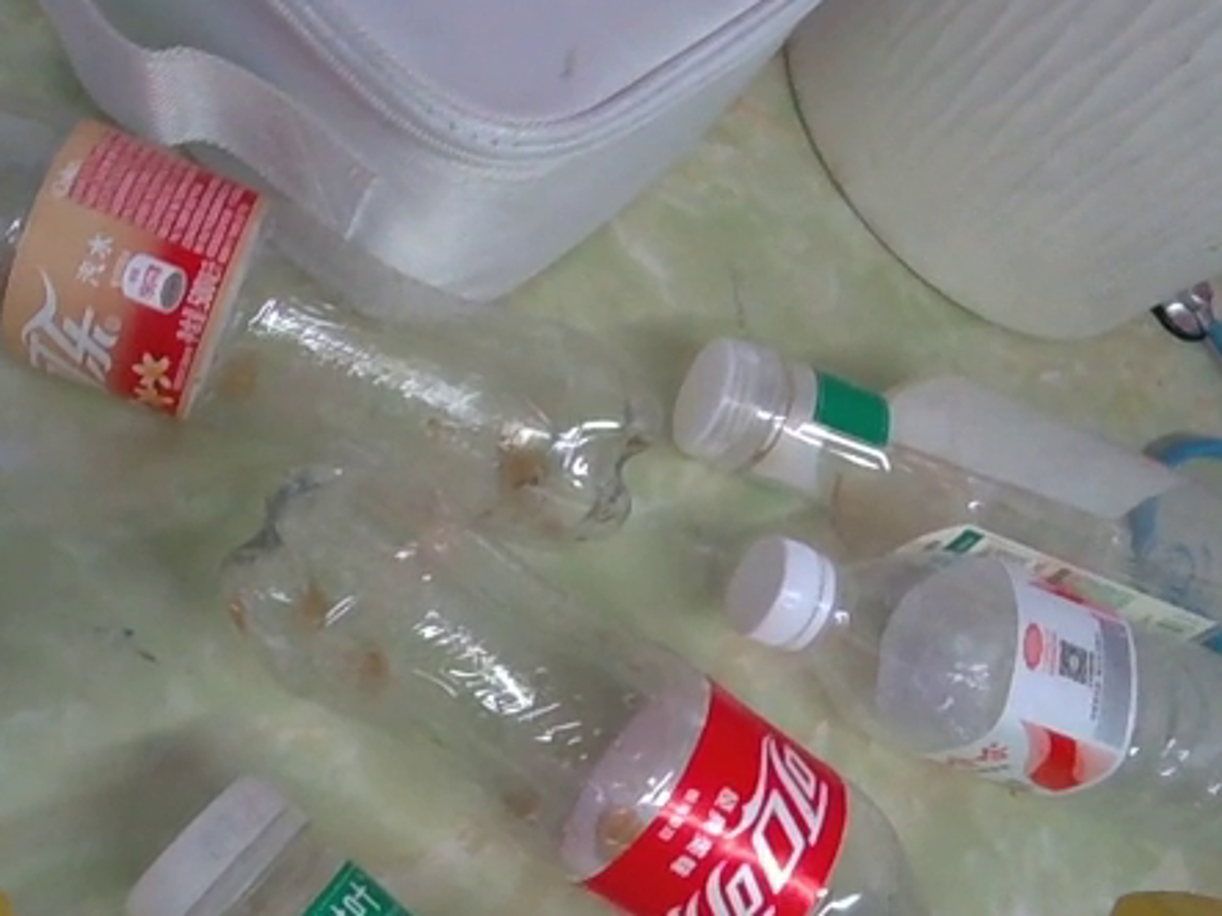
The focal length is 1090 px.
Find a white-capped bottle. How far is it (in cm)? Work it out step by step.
Position in the image: (975, 666)
Opposite edges: (1010, 783), (1072, 600)
Apparent span = √((1072 - 1010)² + (783 - 600)²) = 193 px
Physical span ≈ 5.9 cm
Depth = focal length · physical span / apparent span = 1090 · 5.9 / 193 = 33.3 cm
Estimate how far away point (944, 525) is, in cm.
34.5
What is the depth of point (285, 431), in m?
0.282
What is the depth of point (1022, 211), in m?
0.414
